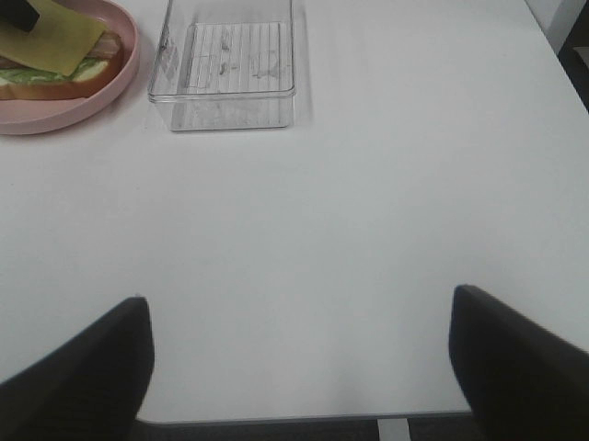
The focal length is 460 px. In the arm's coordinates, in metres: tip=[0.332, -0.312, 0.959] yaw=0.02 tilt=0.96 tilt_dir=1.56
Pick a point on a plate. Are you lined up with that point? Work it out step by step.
Plate: at (55, 116)
Spot straight below the gripper: (276, 439)
Gap right in the picture ≈ -0.204 m
Gap up in the picture ≈ 0.266 m
Picture right, in the arm's axes = (cos(yaw), sin(yaw)) = (cos(0.02), sin(0.02)) = (1.000, 0.020)
Picture up, in the arm's axes = (-sin(yaw), cos(yaw)) = (-0.020, 1.000)
Move = gap right × picture right + gap up × picture up = -0.204 × (1.000, 0.020) + 0.266 × (-0.020, 1.000) = (-0.209, 0.262) m
New position = tip + move = (0.332, -0.312) + (-0.209, 0.262) = (0.123, -0.050) m
Distance to move = √((-0.209)² + 0.262²) = 0.335 m
Lined up (within 0.02 m)? 0.335 ≥ 0.02, so no
